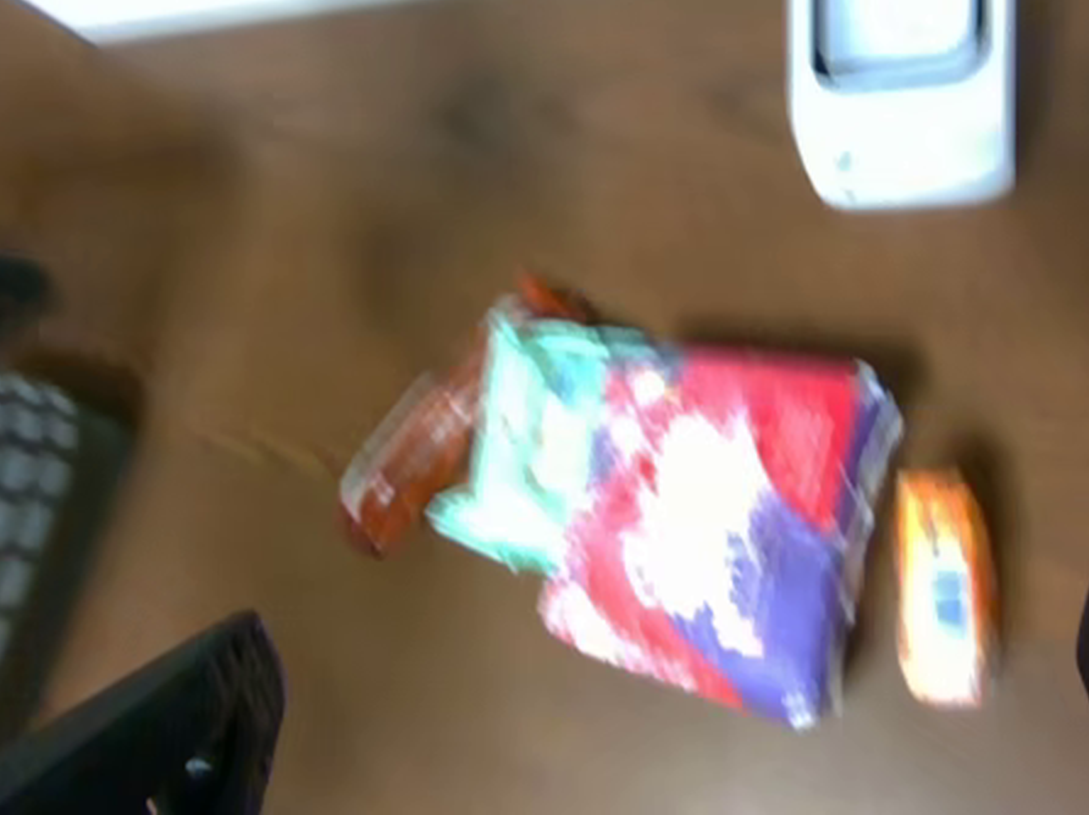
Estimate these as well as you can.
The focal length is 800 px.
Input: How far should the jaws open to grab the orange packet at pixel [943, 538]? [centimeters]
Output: ~3.4 cm
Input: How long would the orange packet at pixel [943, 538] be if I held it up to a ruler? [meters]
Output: ~0.081 m
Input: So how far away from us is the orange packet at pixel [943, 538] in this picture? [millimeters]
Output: ~281 mm
